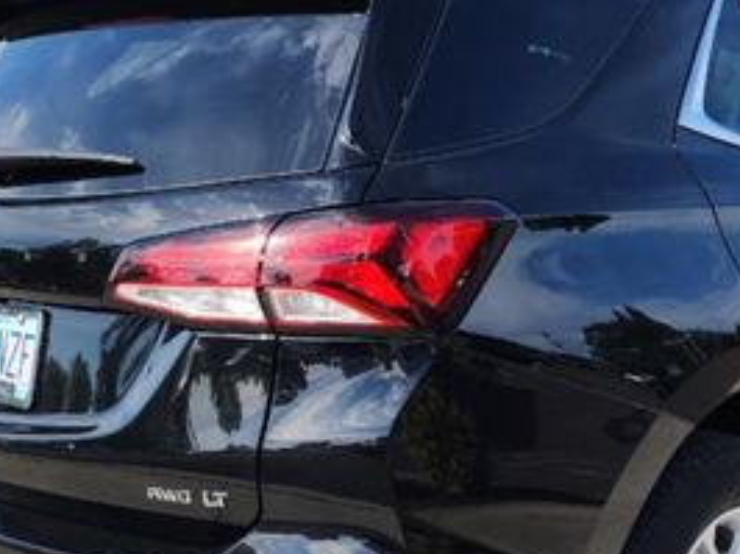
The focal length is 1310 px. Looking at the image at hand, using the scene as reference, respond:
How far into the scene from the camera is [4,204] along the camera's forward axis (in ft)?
7.96

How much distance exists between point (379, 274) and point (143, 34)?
803mm

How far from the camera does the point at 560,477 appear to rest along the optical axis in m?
2.07

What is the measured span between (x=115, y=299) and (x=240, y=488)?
1.24ft

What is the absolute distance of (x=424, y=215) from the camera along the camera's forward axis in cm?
200

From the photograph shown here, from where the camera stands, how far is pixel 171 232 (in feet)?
6.82

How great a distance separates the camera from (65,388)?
225cm

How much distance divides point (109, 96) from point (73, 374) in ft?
1.71

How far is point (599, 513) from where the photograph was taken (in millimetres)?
2128

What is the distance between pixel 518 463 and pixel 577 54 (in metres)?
0.79

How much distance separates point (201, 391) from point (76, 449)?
30 cm

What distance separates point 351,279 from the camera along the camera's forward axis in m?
1.94

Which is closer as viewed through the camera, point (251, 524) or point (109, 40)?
point (251, 524)

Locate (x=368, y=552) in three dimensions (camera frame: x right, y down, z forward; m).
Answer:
(0.00, 0.41, 1.94)

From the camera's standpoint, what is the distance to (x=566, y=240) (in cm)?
215

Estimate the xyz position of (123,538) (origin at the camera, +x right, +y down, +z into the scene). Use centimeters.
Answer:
(-41, 43, 219)

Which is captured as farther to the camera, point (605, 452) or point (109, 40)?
point (109, 40)

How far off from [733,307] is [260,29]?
3.24ft

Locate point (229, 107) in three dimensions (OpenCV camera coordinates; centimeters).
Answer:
(-23, -27, 221)

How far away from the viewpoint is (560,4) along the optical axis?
7.90ft
